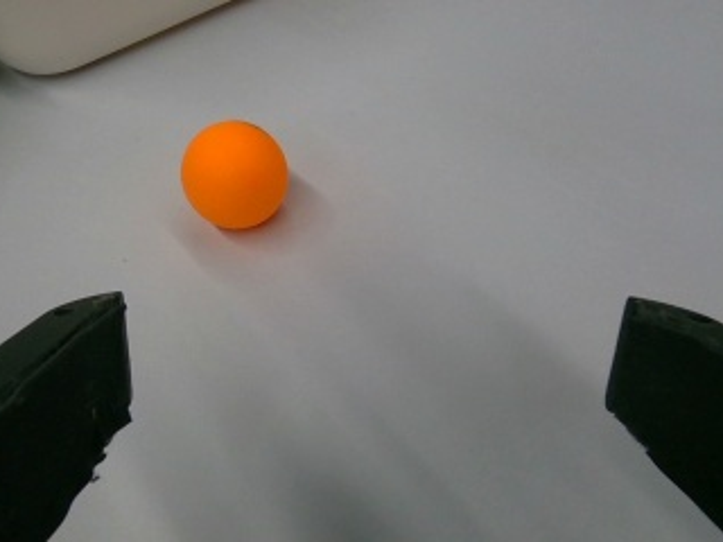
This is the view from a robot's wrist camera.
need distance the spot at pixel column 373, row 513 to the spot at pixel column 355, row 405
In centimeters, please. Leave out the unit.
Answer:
3.1
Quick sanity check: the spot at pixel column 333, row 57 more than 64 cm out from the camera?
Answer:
No
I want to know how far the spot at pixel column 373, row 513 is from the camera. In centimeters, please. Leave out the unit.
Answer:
13.4
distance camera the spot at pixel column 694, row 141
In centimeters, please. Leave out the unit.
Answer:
22.7
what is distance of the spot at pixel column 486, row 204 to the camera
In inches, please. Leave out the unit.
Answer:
8.0
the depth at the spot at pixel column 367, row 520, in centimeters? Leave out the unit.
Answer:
13.3
